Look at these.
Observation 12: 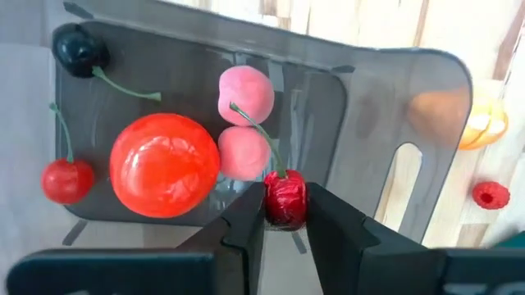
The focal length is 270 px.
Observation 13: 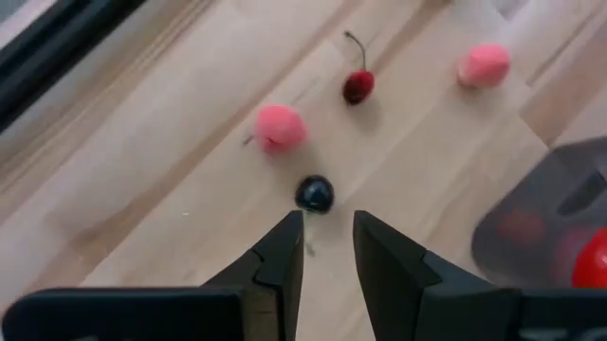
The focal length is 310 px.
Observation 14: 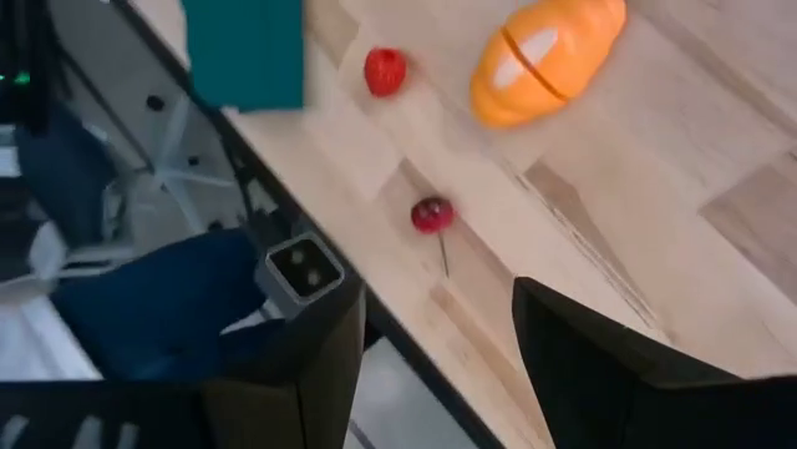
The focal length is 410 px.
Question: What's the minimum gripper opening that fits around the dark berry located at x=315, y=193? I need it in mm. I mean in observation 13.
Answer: 23

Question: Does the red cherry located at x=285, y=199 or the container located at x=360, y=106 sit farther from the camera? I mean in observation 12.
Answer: container

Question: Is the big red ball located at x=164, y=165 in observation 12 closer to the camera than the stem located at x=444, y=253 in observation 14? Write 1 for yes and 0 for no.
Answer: 1

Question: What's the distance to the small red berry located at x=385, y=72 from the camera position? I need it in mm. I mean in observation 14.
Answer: 211

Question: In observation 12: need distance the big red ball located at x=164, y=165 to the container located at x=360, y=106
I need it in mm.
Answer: 136

